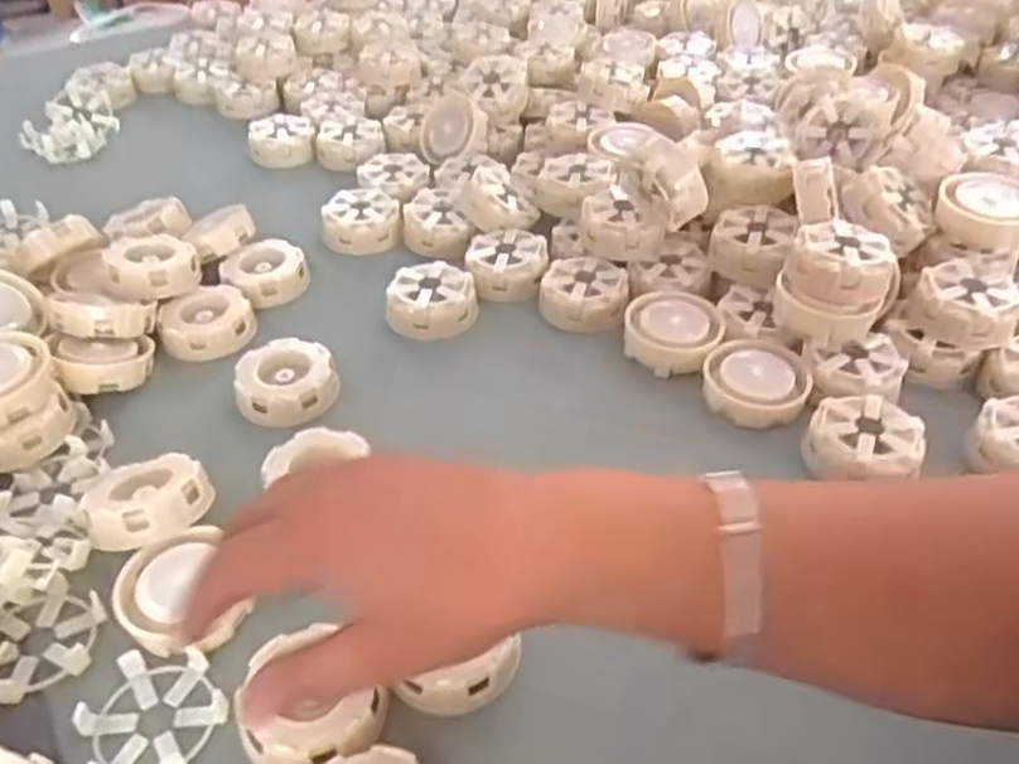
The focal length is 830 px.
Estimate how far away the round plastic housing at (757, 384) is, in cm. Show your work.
Opposite edges: (702, 384), (812, 384)
Real size ~ 6.8 cm
Size in the image = 812 - 702 = 110 px
Depth = focal length * real size / size in the image = 830 * 6.8 / 110 = 51.3 cm
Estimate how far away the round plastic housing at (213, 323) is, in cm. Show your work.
Opposite edges: (156, 323), (257, 323)
Real size ~ 6.8 cm
Size in the image = 257 - 156 = 101 px
Depth = focal length * real size / size in the image = 830 * 6.8 / 101 = 55.9 cm
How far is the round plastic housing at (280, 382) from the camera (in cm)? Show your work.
Opposite edges: (233, 382), (340, 382)
Real size ~ 6.7 cm
Size in the image = 340 - 233 = 107 px
Depth = focal length * real size / size in the image = 830 * 6.7 / 107 = 52.0 cm
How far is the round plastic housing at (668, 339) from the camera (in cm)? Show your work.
Opposite edges: (623, 334), (725, 334)
Real size ~ 6.7 cm
Size in the image = 725 - 623 = 102 px
Depth = focal length * real size / size in the image = 830 * 6.7 / 102 = 54.5 cm
